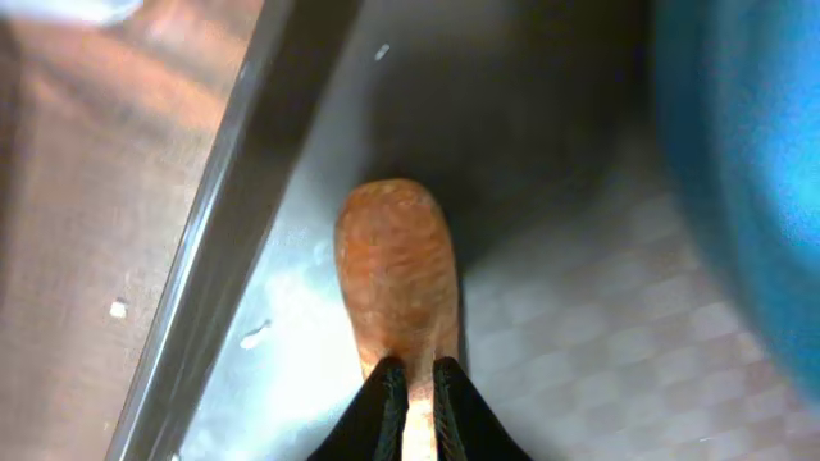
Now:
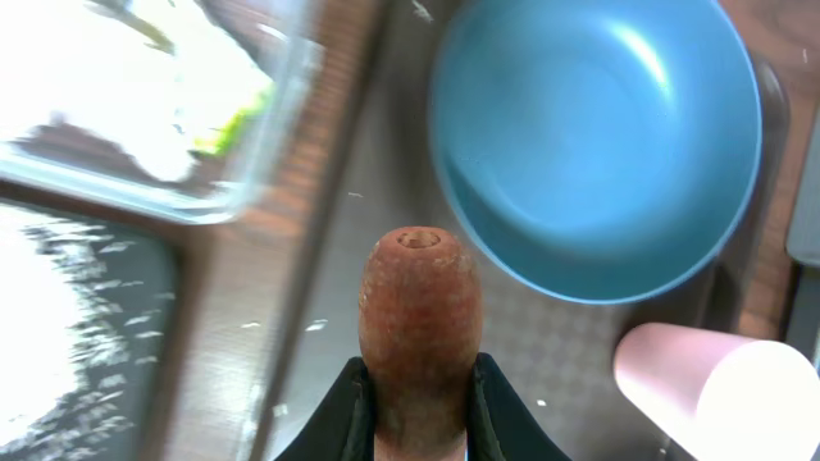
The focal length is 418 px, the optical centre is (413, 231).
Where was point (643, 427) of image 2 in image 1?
out of view
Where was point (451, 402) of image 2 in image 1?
on the gripper
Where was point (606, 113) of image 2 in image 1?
out of view
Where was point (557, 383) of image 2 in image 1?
out of view
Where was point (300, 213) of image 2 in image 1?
[237, 73]
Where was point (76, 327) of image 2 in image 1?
out of view
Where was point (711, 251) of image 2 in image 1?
out of view
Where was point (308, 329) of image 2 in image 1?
[238, 340]
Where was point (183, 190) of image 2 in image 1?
out of view
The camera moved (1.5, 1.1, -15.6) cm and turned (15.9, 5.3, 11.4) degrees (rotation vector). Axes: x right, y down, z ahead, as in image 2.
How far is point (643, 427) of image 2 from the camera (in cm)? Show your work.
Match in image 1: out of view, so can't triangulate
Estimated depth ≈ 29.2 cm
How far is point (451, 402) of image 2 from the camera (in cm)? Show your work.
Match in image 1: it moves with the camera, so can't triangulate
Estimated depth ≈ 8.5 cm
